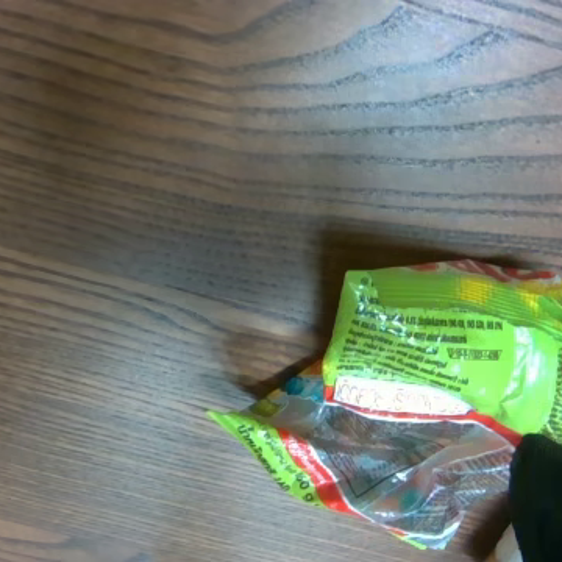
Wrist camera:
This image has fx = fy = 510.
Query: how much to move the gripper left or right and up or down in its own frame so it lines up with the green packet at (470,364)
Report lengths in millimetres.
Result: Move the gripper 75 mm to the right and 22 mm down.
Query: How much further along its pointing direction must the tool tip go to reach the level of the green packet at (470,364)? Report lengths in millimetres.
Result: 62 mm in the pointing direction.
